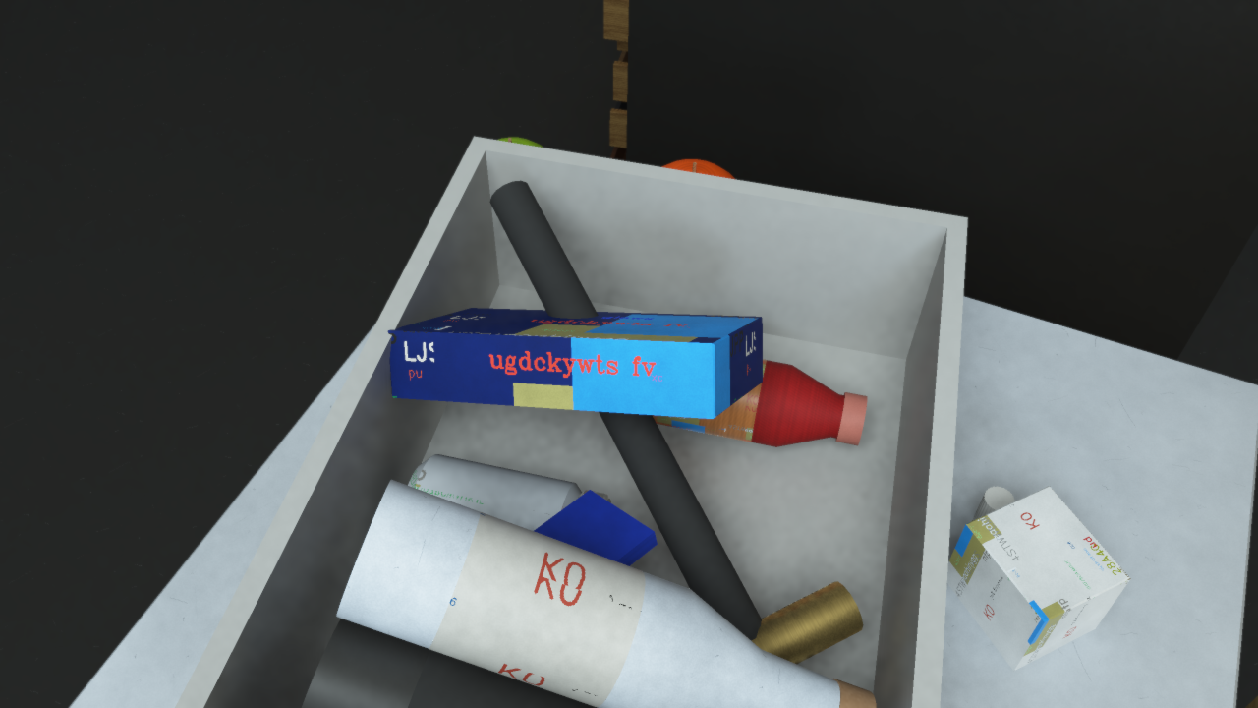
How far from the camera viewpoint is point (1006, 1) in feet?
2.90

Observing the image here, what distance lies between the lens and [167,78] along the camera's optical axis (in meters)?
2.47

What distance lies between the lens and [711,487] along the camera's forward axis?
2.173 feet

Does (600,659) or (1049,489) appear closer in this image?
(600,659)

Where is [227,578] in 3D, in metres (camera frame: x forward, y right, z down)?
(0.621, -0.223, 0.125)

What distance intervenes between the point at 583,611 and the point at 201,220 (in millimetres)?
1932

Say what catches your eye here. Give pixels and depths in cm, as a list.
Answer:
- box (1033, 576): 56.6 cm
- bottle (561, 616): 45.0 cm

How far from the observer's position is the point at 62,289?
80.41 inches

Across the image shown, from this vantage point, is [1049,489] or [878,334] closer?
[1049,489]

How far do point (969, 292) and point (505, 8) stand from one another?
72.79 inches

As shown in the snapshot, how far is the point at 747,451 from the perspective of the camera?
2.230 ft

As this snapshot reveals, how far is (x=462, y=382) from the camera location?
22.44 inches

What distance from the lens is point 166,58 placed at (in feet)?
8.25

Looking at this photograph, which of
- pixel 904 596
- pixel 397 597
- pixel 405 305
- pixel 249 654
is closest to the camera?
pixel 397 597

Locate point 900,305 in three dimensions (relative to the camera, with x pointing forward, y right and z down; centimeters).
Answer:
(69.5, 16.9, -3.0)

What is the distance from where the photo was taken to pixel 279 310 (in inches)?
79.41

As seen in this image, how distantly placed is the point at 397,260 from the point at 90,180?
2.227 feet

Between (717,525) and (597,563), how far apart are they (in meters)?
0.19
